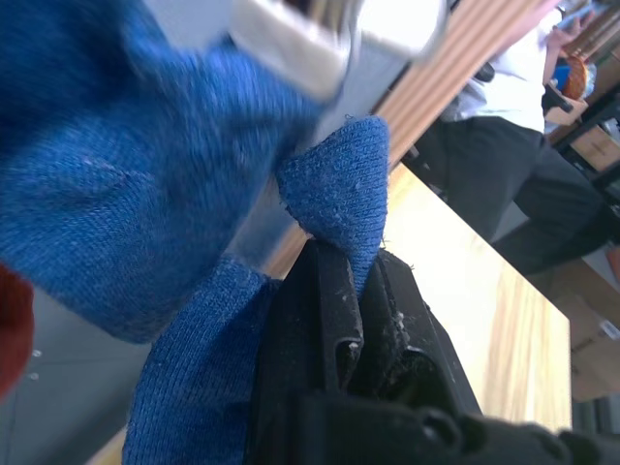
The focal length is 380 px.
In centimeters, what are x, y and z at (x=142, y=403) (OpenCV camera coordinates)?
(-3.4, 3.5, 7.9)

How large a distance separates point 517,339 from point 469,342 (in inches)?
2.37

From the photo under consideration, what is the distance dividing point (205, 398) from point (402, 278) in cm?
4.9

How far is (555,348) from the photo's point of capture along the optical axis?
38.7 cm

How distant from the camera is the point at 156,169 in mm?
71

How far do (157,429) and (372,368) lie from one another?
0.157 feet

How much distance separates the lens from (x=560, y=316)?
1.379ft

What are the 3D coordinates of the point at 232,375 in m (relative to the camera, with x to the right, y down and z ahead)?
(-0.017, 0.032, 0.084)

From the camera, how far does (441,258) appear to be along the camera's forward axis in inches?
16.94

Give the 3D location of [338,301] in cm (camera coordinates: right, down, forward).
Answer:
(0.5, 1.2, 6.6)

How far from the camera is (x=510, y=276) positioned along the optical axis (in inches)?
17.34

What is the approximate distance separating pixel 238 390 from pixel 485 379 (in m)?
0.323

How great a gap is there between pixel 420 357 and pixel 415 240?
39.0cm

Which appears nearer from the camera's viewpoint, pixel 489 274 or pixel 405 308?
pixel 405 308

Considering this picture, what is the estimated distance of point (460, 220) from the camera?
48.8 cm

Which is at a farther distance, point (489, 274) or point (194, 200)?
point (489, 274)

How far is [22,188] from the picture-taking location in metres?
0.066

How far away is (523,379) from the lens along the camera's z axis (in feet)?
1.153

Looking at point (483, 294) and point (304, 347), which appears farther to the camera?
point (483, 294)

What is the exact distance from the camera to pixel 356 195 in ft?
0.253

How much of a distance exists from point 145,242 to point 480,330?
371mm
